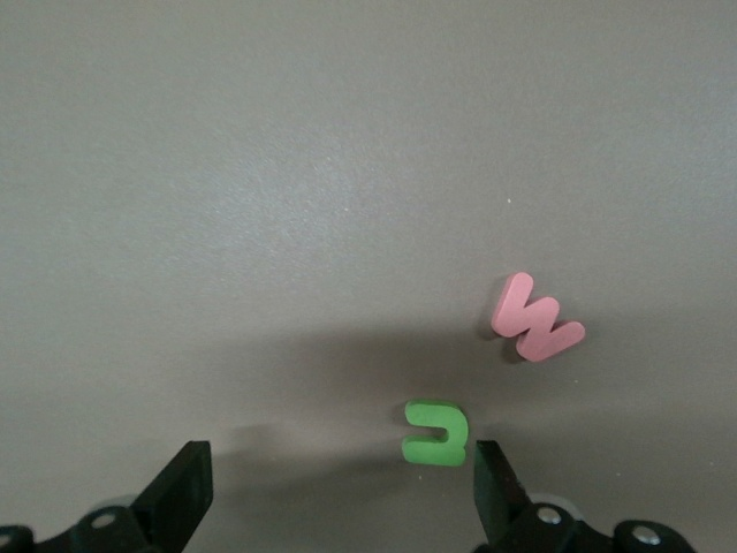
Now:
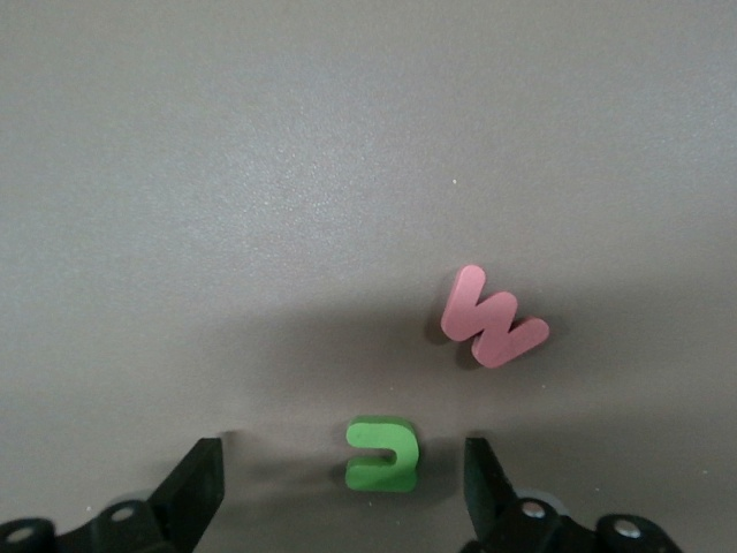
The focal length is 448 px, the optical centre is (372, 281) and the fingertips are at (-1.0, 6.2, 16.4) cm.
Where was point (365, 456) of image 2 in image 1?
[421, 434]
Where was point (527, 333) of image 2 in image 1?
[566, 334]
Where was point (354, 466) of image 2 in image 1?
[410, 441]
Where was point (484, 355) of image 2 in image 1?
[528, 351]
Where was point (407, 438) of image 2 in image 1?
[458, 419]
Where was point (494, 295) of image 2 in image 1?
[540, 300]
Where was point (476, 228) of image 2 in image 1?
[525, 242]
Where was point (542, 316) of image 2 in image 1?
[580, 319]
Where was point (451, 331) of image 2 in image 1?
[500, 329]
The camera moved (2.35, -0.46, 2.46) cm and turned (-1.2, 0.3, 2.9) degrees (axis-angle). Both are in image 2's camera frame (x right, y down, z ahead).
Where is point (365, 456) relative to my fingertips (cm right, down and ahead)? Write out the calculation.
Match in image 1: (421, 434)
Lens distortion: small
Corrected for the turn = (421, 434) rotated by (1.2, -0.3, -2.9) degrees = (426, 421)
Parallax in x = 426 − 365 = 61 px
Pixels from centre = 426 − 372 = 54 px
Depth = (focal length × move right − pixels from centre × move ahead) / parallax = (448 × 2.35 − 54 × 2.46) / 61 = (1052.8 − 132.84) / 61 = 919.96 / 61 = 15.1 cm
Right of the camera = (x − centre x) × depth / focal length = (365 − 372) × 15.1 / 448 = -0.2 cm
Down from the camera = (y − centre y) × depth / focal length = (456 − 281) × 15.1 / 448 = 5.9 cm
Offset = (right, down, depth) − fingertips = (-0.2, 5.9, 15.1) − (-1.0, 6.2, 16.4) = (0.8, -0.3, -1.3) cm
Would the fingertips close on that exact spot? yes
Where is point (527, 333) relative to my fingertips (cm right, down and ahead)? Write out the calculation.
Match in image 1: (566, 334)
Lens distortion: small
Corrected for the turn = (566, 334) rotated by (1.2, -0.3, -2.9) degrees = (565, 315)
Parallax in x = 565 − 527 = 38 px
Pixels from centre = 565 − 372 = 193 px
Depth = (focal length × move right − pixels from centre × move ahead) / parallax = (448 × 2.35 − 193 × 2.46) / 38 = (1052.8 − 474.78) / 38 = 578.02 / 38 = 15.2 cm
Right of the camera = (x − centre x) × depth / focal length = (527 − 372) × 15.2 / 448 = 5.3 cm
Down from the camera = (y − centre y) × depth / focal length = (333 − 281) × 15.2 / 448 = 1.8 cm
Offset = (right, down, depth) − fingertips = (5.3, 1.8, 15.2) − (-1.0, 6.2, 16.4) = (6.3, -4.4, -1.2) cm
Would the fingertips close on that exact spot? no
